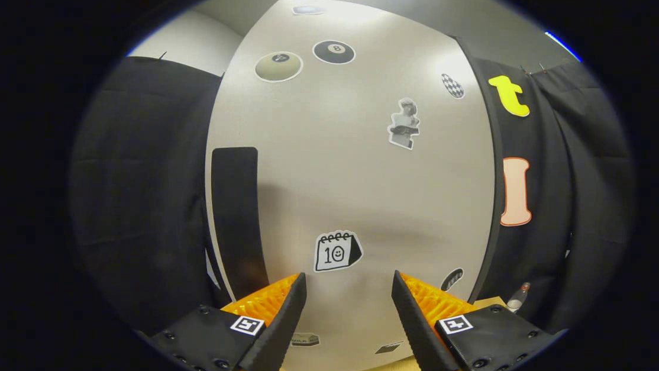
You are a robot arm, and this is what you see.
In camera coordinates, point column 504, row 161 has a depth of 498 mm.
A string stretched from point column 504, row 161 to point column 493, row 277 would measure 538 mm.
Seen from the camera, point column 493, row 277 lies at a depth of 478 mm.
